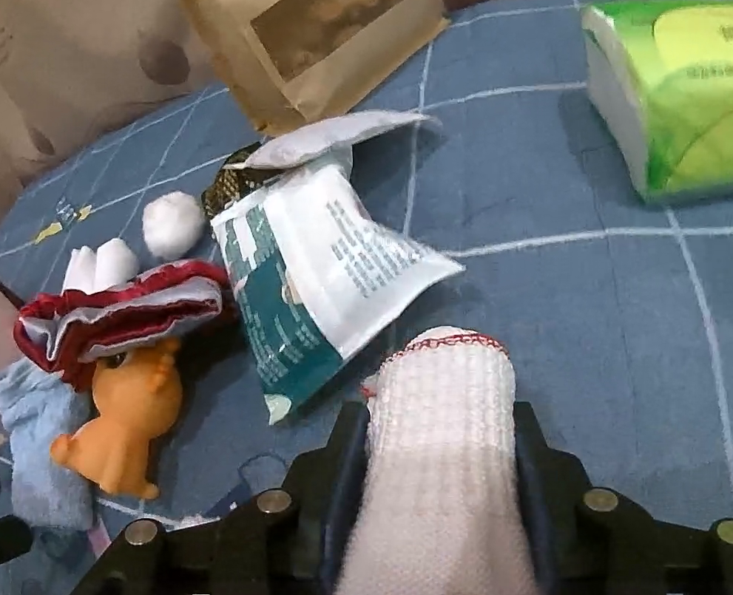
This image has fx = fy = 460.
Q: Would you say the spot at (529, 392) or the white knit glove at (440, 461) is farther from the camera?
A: The spot at (529, 392).
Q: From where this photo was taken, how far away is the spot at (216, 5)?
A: ~8.8 inches.
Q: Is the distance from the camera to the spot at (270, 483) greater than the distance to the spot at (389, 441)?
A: Yep.
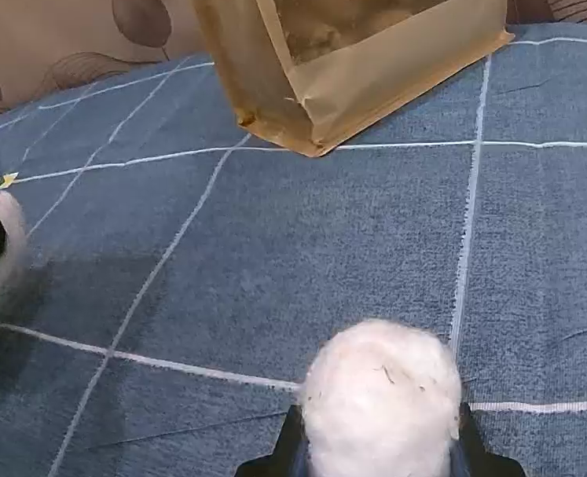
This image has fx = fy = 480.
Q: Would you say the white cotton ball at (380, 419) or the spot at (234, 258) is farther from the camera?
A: The spot at (234, 258).
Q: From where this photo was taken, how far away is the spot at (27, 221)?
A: ~11.4 inches.
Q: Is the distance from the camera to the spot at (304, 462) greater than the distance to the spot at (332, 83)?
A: Nope.
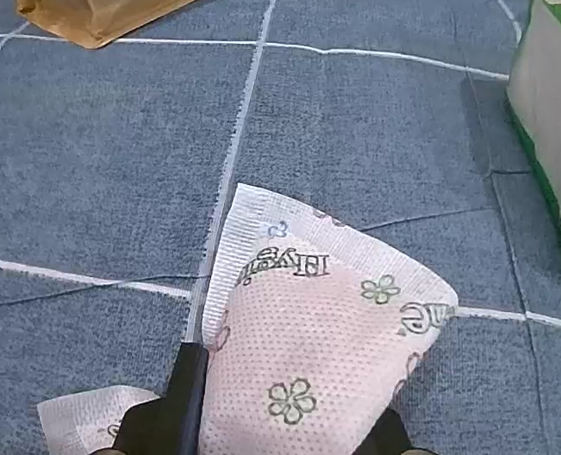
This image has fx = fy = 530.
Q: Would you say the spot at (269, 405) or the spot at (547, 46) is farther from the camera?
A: The spot at (547, 46).
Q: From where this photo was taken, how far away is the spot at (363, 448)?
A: ~3.2 inches.
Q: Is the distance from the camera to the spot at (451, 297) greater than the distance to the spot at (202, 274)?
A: Nope.
